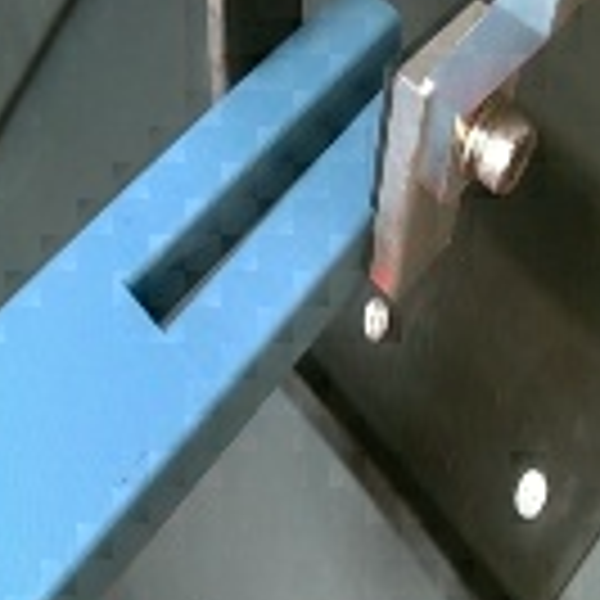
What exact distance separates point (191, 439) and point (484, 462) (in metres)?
0.162

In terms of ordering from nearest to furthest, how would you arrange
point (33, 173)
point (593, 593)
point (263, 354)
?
point (263, 354)
point (593, 593)
point (33, 173)

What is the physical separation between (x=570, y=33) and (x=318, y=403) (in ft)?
0.498

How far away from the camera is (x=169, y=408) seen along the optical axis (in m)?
0.124

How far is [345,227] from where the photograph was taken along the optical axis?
5.57 inches

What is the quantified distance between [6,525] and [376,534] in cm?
18.9

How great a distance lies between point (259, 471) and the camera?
0.991 ft

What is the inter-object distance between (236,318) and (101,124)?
0.263 m

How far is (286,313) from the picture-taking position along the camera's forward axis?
0.439 ft

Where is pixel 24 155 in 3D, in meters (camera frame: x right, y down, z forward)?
(-0.153, -0.060, 0.387)

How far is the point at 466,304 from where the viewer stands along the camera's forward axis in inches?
10.67

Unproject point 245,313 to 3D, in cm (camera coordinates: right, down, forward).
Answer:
(-1.0, 0.2, 13.3)

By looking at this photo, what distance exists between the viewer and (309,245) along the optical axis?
139 mm

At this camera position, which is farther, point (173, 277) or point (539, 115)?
point (539, 115)

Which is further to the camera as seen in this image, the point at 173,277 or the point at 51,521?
the point at 173,277

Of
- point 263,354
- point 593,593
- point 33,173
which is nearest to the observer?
point 263,354

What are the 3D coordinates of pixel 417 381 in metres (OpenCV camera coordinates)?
(0.045, 0.024, 0.274)

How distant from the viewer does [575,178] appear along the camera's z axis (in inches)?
9.42

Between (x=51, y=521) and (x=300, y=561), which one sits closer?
(x=51, y=521)

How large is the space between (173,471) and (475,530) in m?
0.162

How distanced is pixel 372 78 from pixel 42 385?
0.303 ft

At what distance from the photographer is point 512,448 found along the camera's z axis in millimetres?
257

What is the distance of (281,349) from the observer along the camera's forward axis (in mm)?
137
